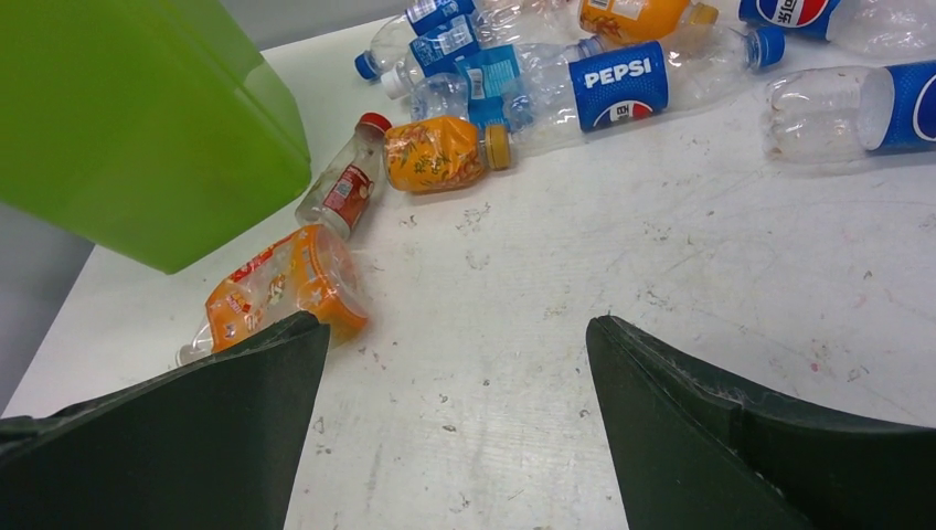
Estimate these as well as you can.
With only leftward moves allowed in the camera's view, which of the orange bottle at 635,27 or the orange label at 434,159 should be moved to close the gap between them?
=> The orange bottle
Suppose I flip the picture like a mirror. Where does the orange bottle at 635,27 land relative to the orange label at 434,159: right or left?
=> Left
